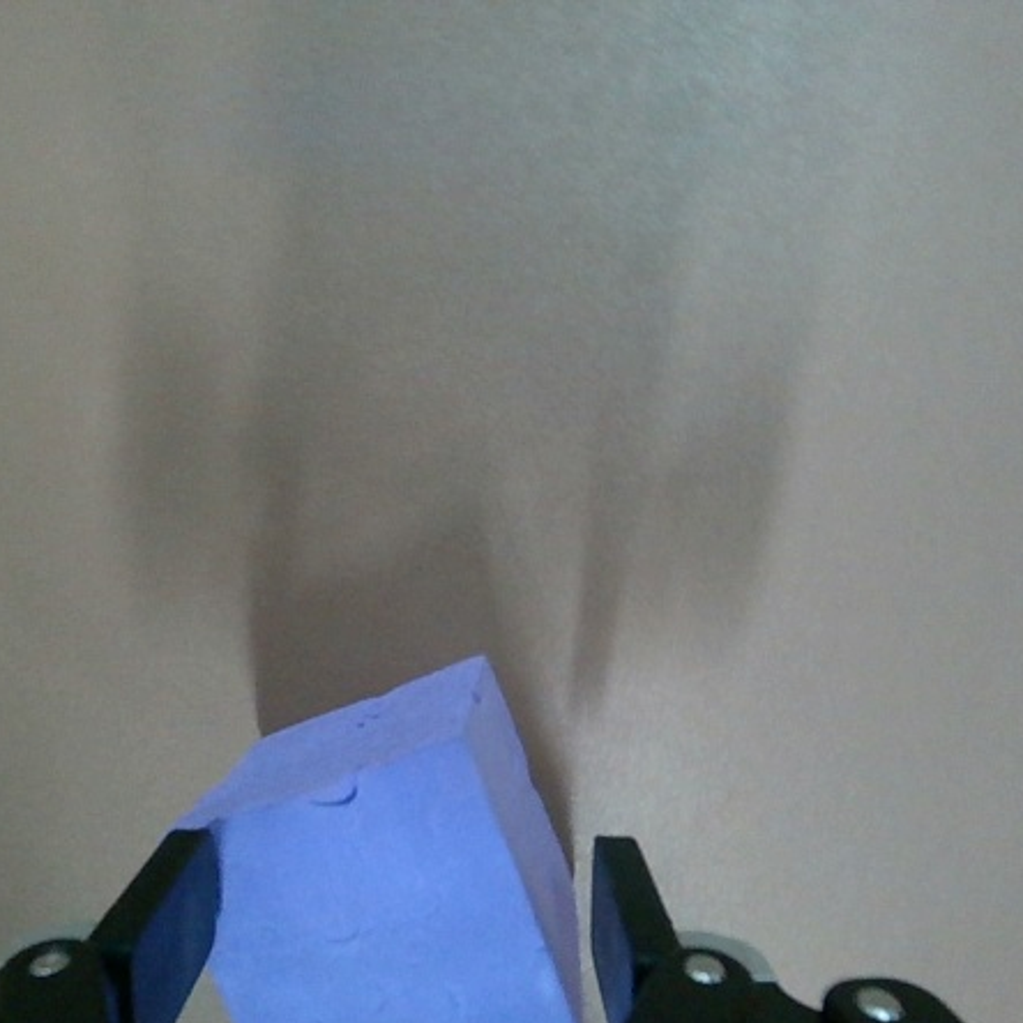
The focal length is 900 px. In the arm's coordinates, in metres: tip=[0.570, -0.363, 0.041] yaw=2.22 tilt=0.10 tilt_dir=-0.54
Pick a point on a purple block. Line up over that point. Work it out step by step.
Purple block: pixel (397, 950)
Where the gripper would land: (402, 900)
Gap right in the image: about 0.001 m
Gap up in the image: about -0.002 m
Image right, in the arm's axes = (cos(yaw), sin(yaw)) = (cos(2.22), sin(2.22)) = (-0.605, 0.797)
Image up, in the arm's axes = (-sin(yaw), cos(yaw)) = (-0.797, -0.605)
Move = gap right * image right + gap up * image up = 0.001 * (-0.605, 0.797) + (-0.002) * (-0.797, -0.605) = (0.001, 0.002) m
Goal = tip + move = (0.570, -0.363) + (0.001, 0.002) = (0.571, -0.361) m
Length of the move = sqrt(0.001^2 + 0.002^2) = 0.002 m
Already lined up (within 0.02 m)? 0.002 < 0.02, so yes
